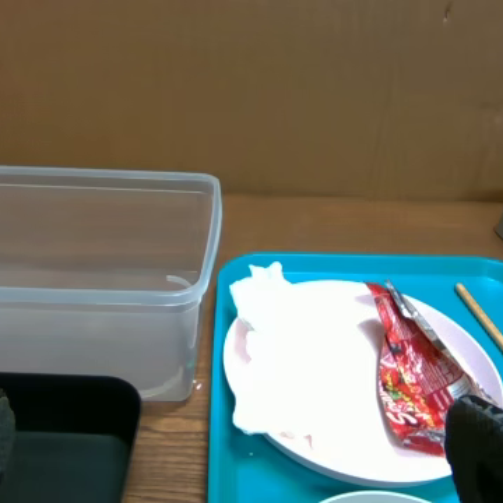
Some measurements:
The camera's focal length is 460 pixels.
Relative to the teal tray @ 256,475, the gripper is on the left.
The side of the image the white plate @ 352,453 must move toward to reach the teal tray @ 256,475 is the left.
